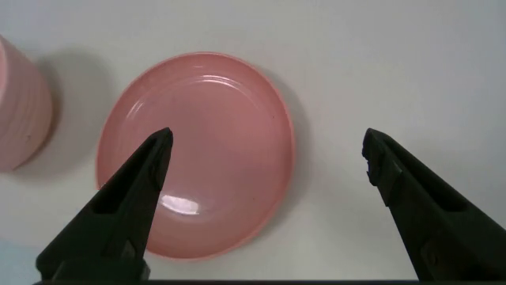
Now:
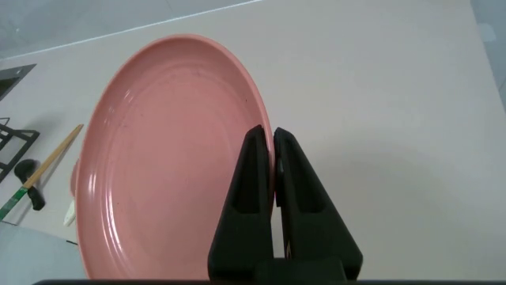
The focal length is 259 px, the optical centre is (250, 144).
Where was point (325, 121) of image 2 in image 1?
[272, 52]
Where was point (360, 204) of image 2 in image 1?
[307, 179]
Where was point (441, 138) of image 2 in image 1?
[423, 91]
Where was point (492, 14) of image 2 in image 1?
out of view
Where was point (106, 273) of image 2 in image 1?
out of view
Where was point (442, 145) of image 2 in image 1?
[423, 101]
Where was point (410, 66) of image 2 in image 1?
out of view
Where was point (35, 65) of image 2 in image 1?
out of view
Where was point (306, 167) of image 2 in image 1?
on the gripper
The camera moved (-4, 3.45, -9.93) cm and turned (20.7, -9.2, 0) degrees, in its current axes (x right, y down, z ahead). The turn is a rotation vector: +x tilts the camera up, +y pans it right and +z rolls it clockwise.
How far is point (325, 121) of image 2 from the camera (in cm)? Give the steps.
Match in image 1: (272, 52)
Lens distortion: small
Corrected for the turn = (272, 52) rotated by (-20.7, 9.2, 0) degrees = (313, 148)
Parallax in y = 148 - 121 = 27 px
Pixels from centre = 148 - 144 = 4 px
Depth = (focal length · move down - pixels from centre · move ahead) / parallax = (259 · 3.45 - 4 · (-9.93)) / 27 = (893.55 - (-39.72)) / 27 = 933.27 / 27 = 34.6 cm
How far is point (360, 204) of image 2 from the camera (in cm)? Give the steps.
Match in image 1: (307, 179)
Lens distortion: small
Corrected for the turn = (307, 179) rotated by (-20.7, 9.2, 0) degrees = (364, 289)
Parallax in y = 289 - 204 = 85 px
Pixels from centre = 289 - 144 = 145 px
Depth = (focal length · move down - pixels from centre · move ahead) / parallax = (259 · 3.45 - 145 · (-9.93)) / 85 = (893.55 - (-1439.85)) / 85 = 2333.4 / 85 = 27.5 cm
